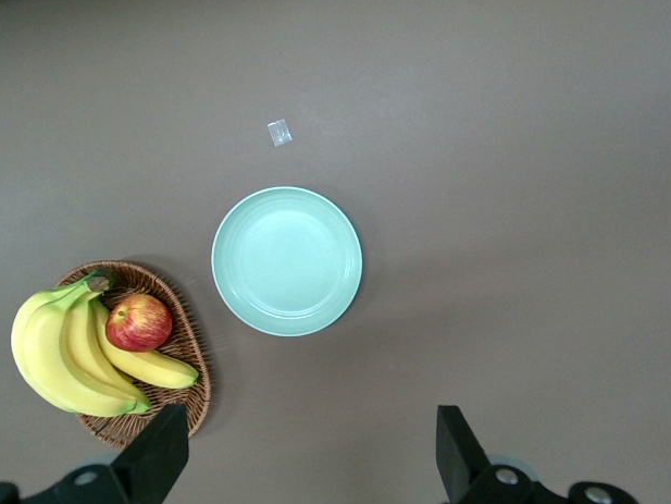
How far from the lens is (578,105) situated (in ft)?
1.717

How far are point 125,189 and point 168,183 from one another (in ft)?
0.200

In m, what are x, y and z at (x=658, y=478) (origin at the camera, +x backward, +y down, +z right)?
(-0.589, 0.322, 0.460)

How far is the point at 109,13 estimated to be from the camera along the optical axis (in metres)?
0.543

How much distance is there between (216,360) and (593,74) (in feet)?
2.050

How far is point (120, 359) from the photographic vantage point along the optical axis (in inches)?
21.83

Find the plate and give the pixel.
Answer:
(287, 260)

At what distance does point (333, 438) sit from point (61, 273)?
0.456 m

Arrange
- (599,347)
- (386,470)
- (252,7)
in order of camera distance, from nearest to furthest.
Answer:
(252,7), (599,347), (386,470)

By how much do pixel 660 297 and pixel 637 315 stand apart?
0.120ft

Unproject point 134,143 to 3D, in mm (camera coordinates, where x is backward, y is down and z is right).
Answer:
(-565, -146, -269)

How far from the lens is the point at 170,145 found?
1.847 ft

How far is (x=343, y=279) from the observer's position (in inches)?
22.24

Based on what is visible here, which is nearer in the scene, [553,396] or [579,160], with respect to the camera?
[579,160]

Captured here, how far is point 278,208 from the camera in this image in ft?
1.844

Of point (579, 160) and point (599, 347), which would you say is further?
point (599, 347)

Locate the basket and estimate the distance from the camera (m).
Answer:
(190,347), 0.591 m

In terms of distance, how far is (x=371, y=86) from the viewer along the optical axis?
53.6 centimetres

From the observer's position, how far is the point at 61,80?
560 mm
